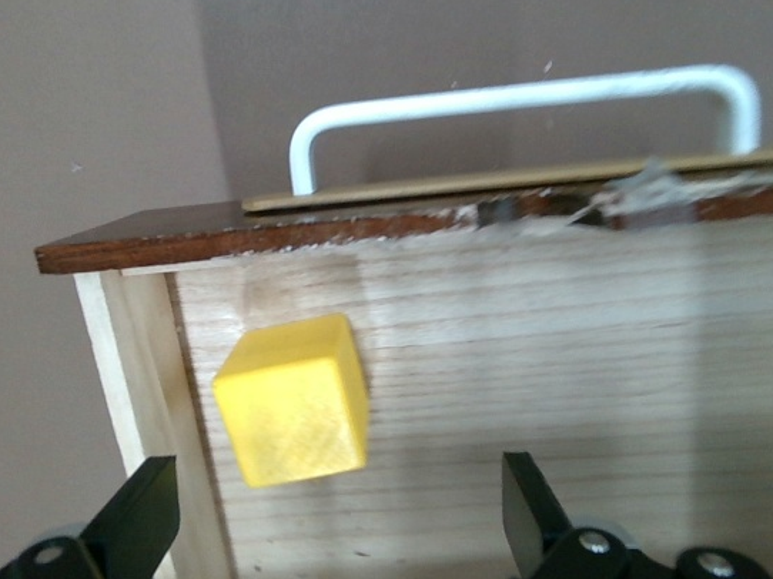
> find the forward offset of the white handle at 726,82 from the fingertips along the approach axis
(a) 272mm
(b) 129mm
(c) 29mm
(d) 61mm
d
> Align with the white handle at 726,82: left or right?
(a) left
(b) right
b
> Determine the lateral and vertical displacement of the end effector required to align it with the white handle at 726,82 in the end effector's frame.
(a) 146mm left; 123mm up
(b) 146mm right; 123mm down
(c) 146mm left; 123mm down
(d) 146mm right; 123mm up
d
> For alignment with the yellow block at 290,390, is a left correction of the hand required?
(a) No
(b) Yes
b
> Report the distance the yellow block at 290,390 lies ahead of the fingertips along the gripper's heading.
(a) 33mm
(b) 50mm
a
